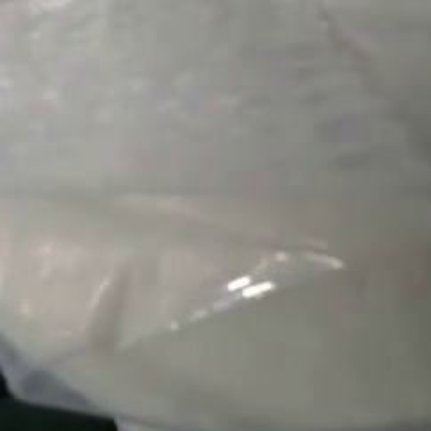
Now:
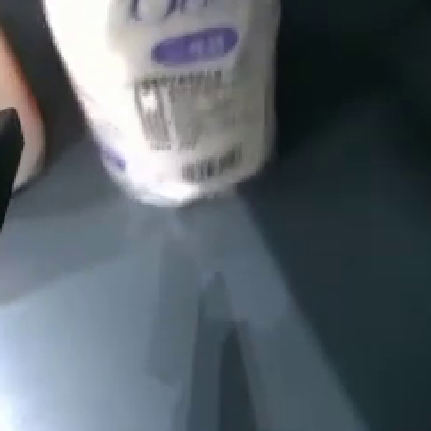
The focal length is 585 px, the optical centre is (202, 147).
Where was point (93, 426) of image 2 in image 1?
out of view
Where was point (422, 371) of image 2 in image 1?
out of view
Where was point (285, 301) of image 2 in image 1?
out of view
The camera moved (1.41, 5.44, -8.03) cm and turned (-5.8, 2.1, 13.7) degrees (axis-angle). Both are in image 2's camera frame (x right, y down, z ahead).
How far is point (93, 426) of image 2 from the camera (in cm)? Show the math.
In image 1: out of view, so can't triangulate
Depth by eye ≈ 21.4 cm
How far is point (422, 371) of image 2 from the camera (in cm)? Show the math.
In image 1: out of view, so can't triangulate
Depth by eye ≈ 22.1 cm
